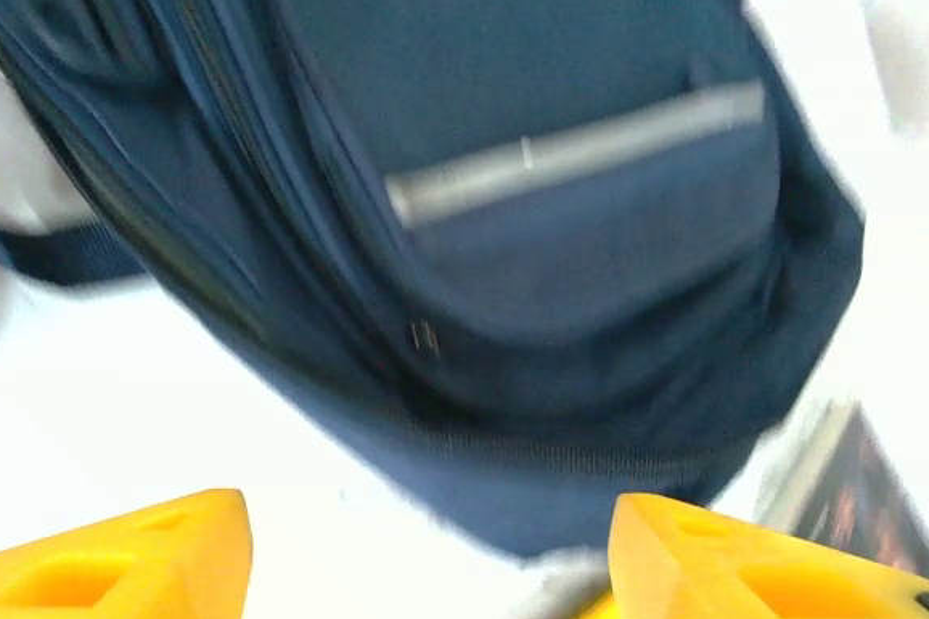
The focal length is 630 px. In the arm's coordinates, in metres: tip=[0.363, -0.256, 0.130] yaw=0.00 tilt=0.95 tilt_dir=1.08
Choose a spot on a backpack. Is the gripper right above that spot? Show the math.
Backpack: pixel (503, 201)
Going straight down, the gripper lands at: (222, 514)
Offset right in the picture ≈ 0.057 m
Offset up in the picture ≈ 0.091 m
Picture right, in the arm's axes = (cos(yaw), sin(yaw)) = (cos(0.00), sin(0.00)) = (1.000, 0.000)
Picture up, in the arm's axes = (-sin(yaw), cos(yaw)) = (0.000, 1.000)
Move = offset right × picture right + offset up × picture up = 0.057 × (1.000, 0.000) + 0.091 × (0.000, 1.000) = (0.057, 0.091) m
New position = tip + move = (0.363, -0.256) + (0.057, 0.091) = (0.420, -0.165) m
Length of the move = √(0.057² + 0.091²) = 0.107 m
Lined up (within 0.02 m)? 0.107 ≥ 0.02, so no
